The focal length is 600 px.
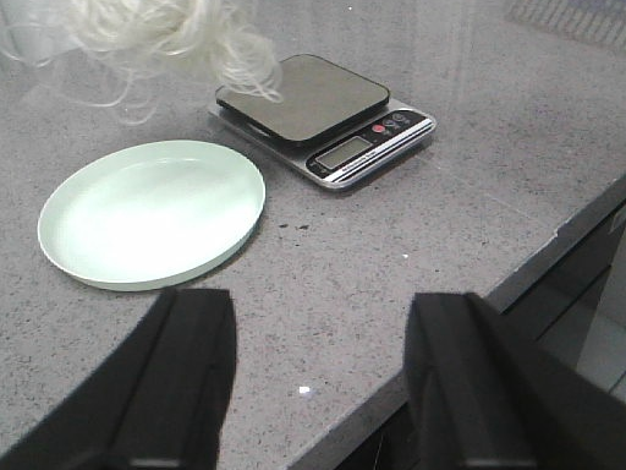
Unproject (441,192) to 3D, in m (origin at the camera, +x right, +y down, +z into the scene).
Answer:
(0.113, -0.037, 0.523)

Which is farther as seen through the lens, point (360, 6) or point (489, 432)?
point (360, 6)

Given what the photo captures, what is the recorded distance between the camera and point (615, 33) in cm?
74.6

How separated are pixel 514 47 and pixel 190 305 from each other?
724mm

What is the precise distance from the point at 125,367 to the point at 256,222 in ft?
1.275

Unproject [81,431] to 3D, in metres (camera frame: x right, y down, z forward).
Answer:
(-0.029, 0.024, 0.077)

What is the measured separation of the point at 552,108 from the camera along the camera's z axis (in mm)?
619

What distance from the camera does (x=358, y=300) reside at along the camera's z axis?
436mm

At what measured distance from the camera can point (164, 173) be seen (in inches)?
21.85

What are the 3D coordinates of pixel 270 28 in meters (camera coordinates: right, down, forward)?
(-0.059, -0.285, 0.815)

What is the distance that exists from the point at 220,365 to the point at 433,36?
746 mm

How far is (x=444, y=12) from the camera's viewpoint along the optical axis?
824 mm

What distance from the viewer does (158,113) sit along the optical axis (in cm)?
65.3

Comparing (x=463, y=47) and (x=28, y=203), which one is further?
(x=463, y=47)

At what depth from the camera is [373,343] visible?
40.9cm

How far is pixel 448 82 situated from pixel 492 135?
0.116 meters

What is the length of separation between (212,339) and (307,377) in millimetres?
304

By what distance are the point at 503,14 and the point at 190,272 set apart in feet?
1.995

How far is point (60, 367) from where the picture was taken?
0.409 meters

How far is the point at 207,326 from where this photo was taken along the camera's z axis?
10.0 cm

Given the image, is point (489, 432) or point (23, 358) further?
point (23, 358)

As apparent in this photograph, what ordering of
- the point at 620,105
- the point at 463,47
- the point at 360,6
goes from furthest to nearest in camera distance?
the point at 360,6 → the point at 463,47 → the point at 620,105

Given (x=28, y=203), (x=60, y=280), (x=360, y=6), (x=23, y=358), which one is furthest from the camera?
(x=360, y=6)
